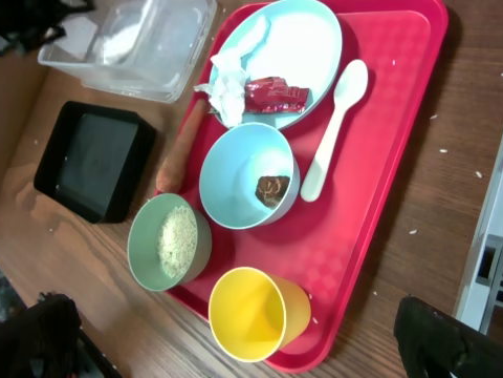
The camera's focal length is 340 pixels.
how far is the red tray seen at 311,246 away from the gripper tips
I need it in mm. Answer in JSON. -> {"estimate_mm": 274}
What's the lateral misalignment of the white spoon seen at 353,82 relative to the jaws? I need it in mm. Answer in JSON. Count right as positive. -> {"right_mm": 125}
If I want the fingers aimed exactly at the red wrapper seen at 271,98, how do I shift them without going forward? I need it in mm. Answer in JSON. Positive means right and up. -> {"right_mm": 42, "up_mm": 0}
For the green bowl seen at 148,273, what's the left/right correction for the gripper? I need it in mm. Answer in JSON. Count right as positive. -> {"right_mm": -115}
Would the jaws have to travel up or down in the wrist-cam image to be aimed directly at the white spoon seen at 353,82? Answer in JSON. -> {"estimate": "up"}
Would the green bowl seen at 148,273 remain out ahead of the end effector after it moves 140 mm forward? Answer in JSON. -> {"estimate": true}
